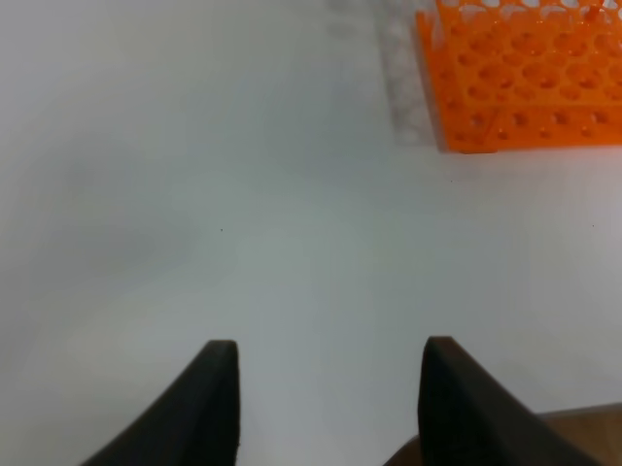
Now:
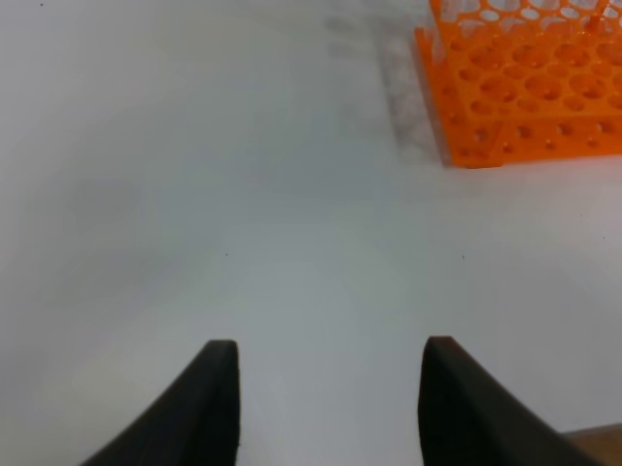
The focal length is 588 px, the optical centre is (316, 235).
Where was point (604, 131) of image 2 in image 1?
[598, 121]
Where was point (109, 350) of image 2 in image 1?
[103, 321]
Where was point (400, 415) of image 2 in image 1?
[388, 391]
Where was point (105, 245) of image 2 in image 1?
[101, 217]
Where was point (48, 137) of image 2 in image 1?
[46, 108]
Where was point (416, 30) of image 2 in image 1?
[417, 14]
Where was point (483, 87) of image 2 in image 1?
[481, 73]
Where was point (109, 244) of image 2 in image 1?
[105, 216]
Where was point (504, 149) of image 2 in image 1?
[499, 136]
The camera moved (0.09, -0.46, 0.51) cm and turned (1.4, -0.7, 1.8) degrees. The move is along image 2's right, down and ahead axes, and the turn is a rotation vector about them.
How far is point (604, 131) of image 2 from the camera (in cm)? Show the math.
In image 1: (598, 121)
Lens distortion: small
Without the rotation = (598, 121) rotated by (-1.4, 0.7, -1.8) degrees = (602, 126)
Shift in y = 126 − 131 = -5 px, too small to triangulate
Estimated depth ≈ 49.1 cm
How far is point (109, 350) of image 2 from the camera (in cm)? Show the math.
In image 1: (103, 321)
Lens distortion: small
Without the rotation = (103, 321) rotated by (-1.4, 0.7, -1.8) degrees = (113, 342)
Shift in y = 342 − 350 = -8 px, too small to triangulate
Estimated depth ≈ 38.3 cm
